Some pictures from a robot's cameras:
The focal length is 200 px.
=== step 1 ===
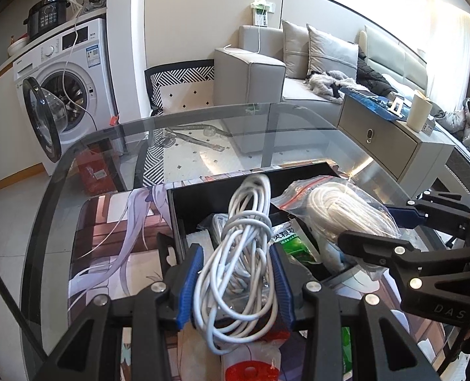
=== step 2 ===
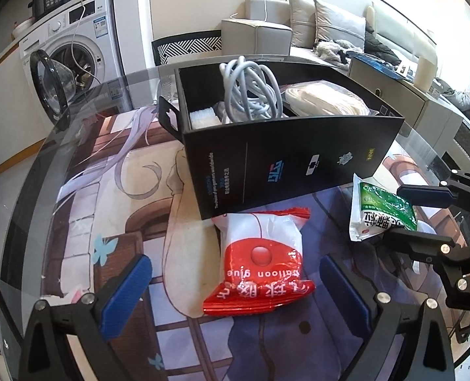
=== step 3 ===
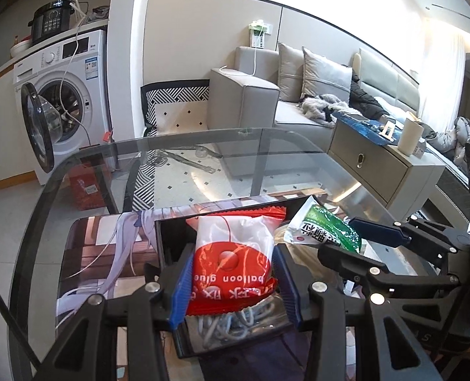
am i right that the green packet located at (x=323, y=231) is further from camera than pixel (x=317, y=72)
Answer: No
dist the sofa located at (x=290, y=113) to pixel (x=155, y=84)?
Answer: Straight line: 995 millimeters.
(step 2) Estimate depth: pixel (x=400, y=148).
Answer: Depth: 217 millimeters.
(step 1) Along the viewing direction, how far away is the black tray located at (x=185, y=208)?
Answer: 194 millimeters from the camera.
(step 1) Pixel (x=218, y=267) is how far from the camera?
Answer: Roughly 95 millimeters.
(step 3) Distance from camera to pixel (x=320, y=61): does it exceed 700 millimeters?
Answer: Yes
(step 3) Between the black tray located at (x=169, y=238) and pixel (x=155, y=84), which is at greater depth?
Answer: Pixel (x=155, y=84) is deeper.
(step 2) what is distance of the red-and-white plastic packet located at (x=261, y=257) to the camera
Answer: Roughly 104 millimeters from the viewpoint.
